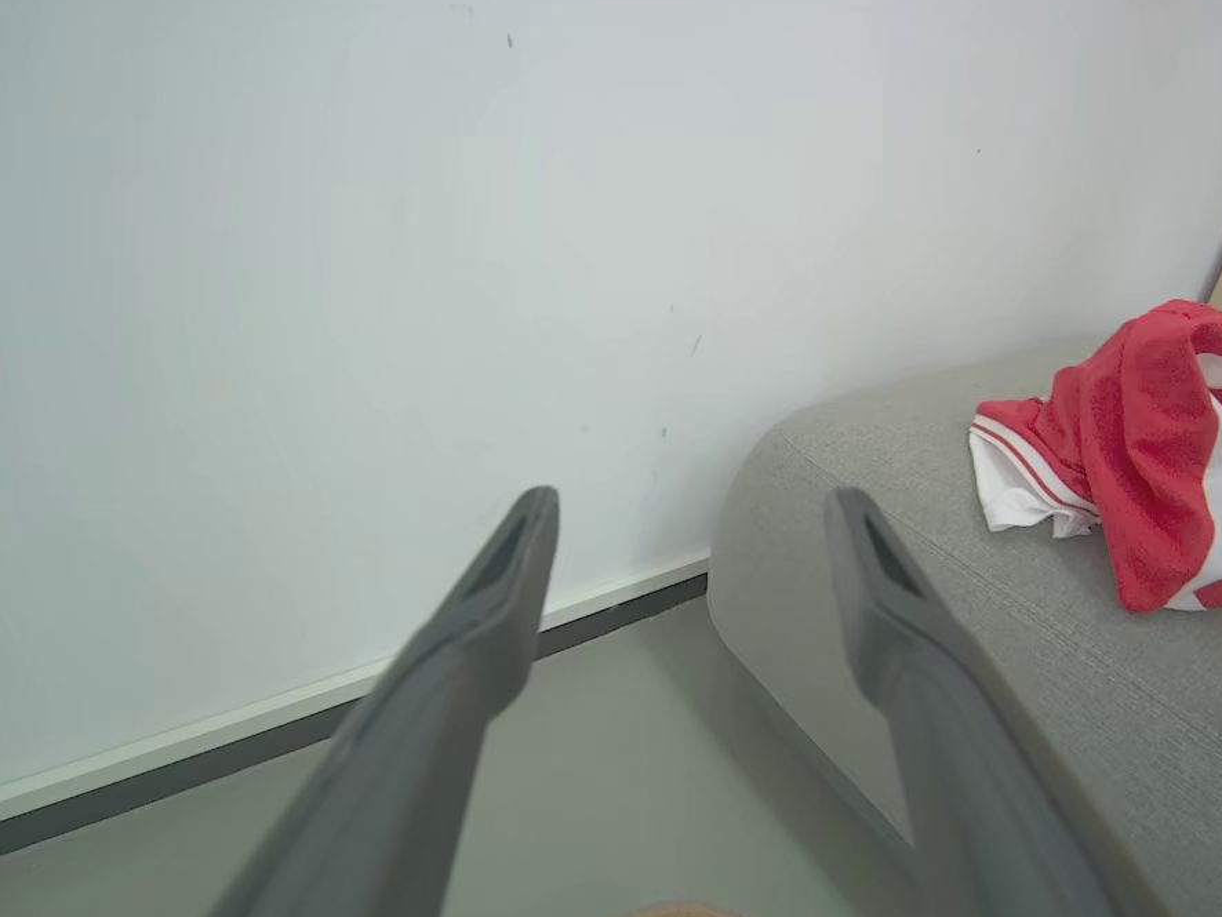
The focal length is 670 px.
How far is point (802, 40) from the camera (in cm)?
57.5
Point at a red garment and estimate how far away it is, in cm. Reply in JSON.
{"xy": [1159, 451], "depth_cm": 39.7}
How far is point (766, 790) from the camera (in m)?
0.645
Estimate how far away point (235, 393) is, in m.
0.462
